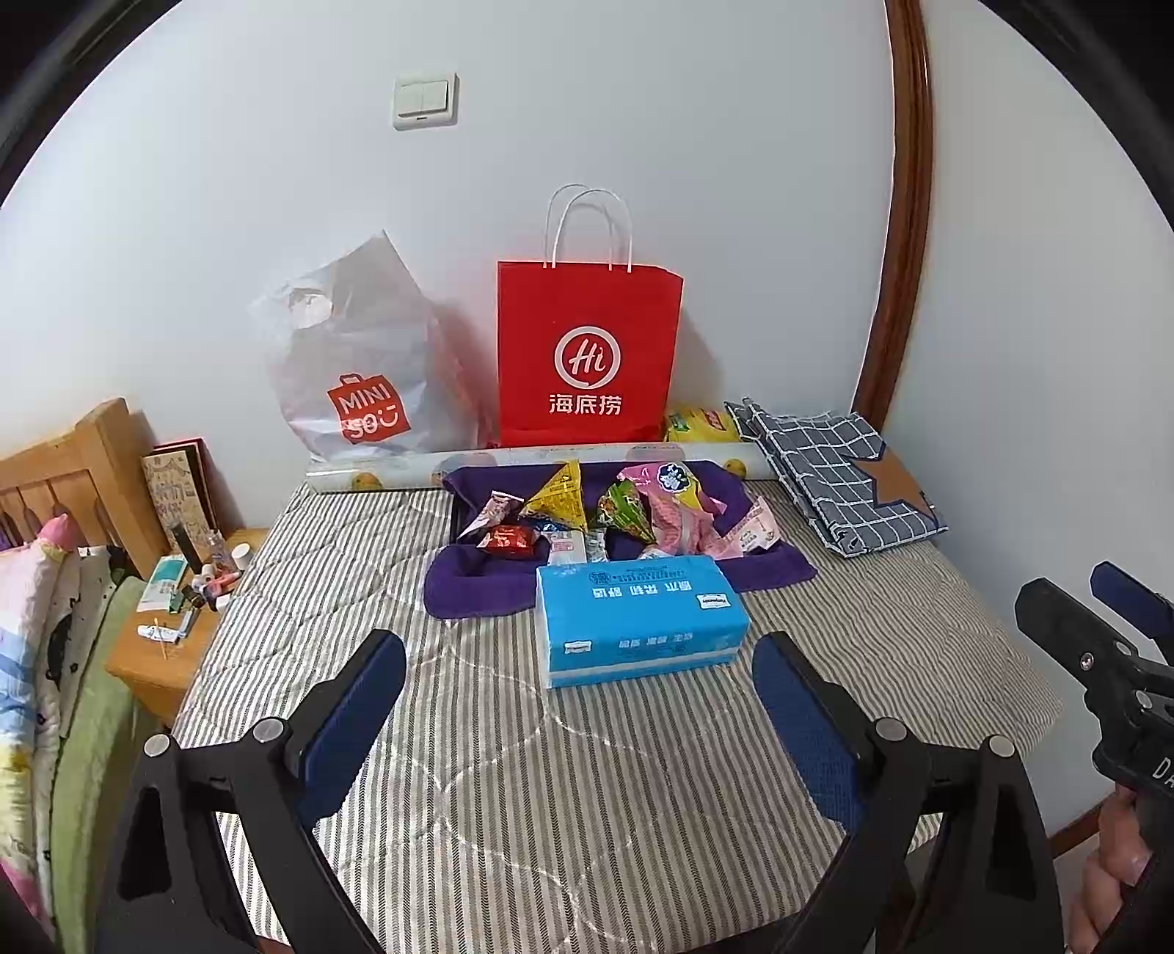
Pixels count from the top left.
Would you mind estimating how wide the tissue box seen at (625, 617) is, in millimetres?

91 millimetres

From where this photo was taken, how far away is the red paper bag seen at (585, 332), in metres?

0.53 metres

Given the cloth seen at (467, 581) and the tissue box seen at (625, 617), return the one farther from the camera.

The cloth

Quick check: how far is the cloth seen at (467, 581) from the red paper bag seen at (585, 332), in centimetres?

34 centimetres

